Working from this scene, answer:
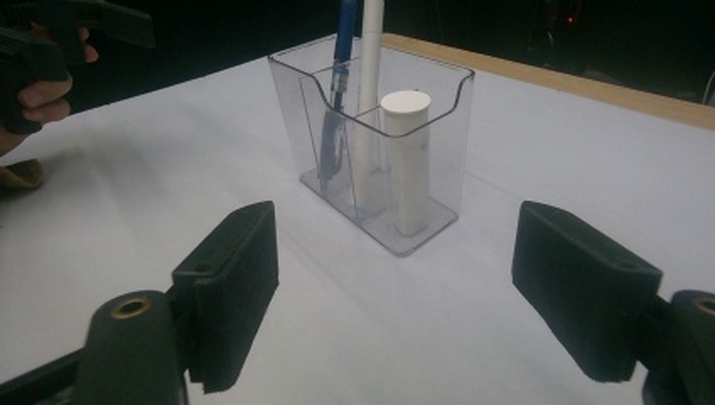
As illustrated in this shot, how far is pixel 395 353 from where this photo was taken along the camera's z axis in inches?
7.14

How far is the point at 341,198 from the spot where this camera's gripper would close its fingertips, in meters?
0.144

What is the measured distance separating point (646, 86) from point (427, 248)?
1848 millimetres

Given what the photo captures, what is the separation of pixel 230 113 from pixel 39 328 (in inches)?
10.94

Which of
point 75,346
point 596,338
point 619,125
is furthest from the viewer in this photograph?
point 619,125

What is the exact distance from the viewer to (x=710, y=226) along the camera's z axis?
225 mm

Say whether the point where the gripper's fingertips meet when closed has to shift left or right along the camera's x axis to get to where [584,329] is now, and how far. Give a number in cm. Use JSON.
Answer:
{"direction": "right", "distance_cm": 3.7}

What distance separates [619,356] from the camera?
0.069 metres

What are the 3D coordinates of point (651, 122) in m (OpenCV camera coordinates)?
(0.262, -0.071, 0.324)

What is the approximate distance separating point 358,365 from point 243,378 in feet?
0.185

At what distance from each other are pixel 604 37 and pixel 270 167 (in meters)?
1.899

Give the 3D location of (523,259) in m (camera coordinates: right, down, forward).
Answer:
(0.042, 0.015, 0.093)

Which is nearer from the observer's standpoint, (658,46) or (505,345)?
(505,345)

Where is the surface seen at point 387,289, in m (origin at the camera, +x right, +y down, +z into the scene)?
(0.017, 0.051, 0.213)

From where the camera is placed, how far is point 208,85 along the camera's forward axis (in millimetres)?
506

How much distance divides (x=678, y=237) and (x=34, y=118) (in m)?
0.469

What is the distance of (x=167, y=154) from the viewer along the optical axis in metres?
0.363

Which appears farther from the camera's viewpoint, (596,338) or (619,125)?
(619,125)

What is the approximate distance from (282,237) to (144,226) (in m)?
0.112

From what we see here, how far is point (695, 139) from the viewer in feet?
0.979

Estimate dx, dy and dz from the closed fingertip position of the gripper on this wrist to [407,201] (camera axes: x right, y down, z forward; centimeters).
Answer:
(1.9, -0.7, 9.2)

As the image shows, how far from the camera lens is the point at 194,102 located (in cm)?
46.3

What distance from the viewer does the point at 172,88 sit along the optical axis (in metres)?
0.509

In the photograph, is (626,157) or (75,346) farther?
(626,157)

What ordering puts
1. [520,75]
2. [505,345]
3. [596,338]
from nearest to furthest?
[596,338]
[505,345]
[520,75]

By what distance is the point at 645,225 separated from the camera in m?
0.231

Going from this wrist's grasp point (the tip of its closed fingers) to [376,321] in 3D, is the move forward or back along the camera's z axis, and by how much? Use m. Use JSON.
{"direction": "forward", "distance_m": 0.085}
